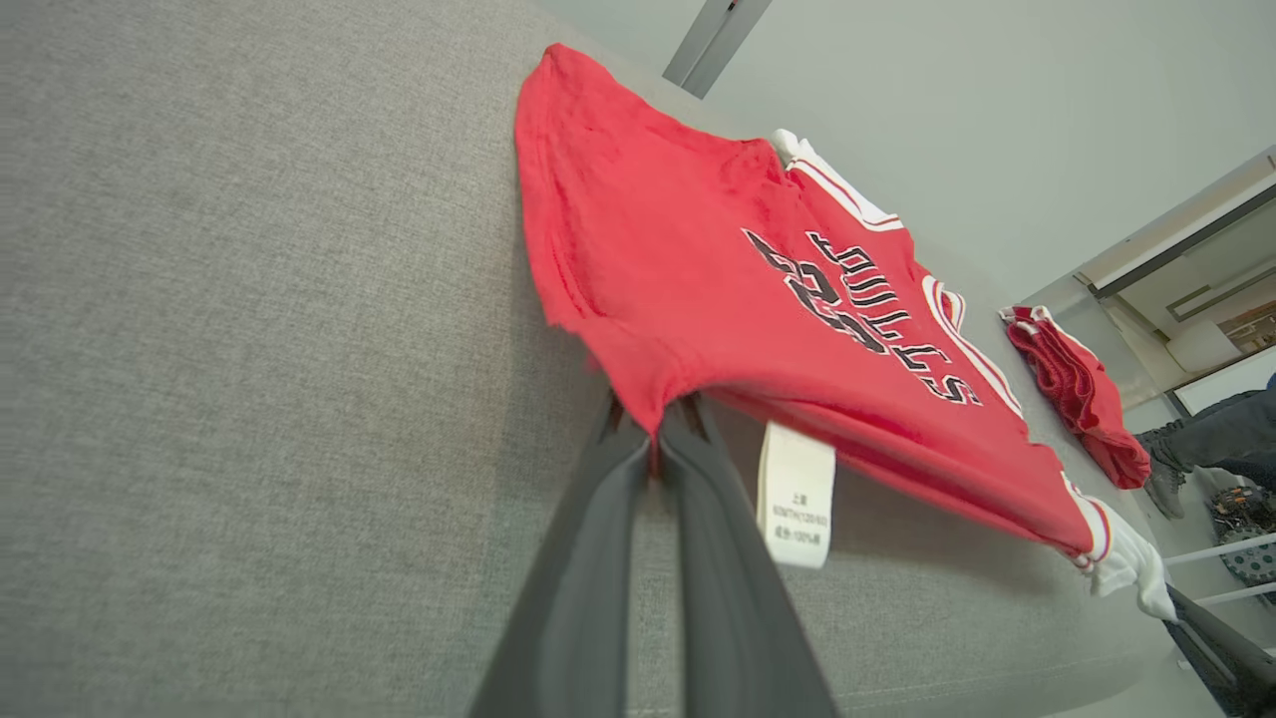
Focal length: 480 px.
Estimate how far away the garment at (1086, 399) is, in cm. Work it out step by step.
Real span ≈ 21.1 cm
Edge pixels: (1021, 306), (1144, 480)
Span in pixels = sqrt((1144 - 1021)^2 + (480 - 306)^2) = 213 px
Distance from the camera = focal length * real span / span in pixels = 480 * 21.1 / 213 = 47.5 cm
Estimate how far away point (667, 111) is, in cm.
38.0
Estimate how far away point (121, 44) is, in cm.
18.0
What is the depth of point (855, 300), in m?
0.339
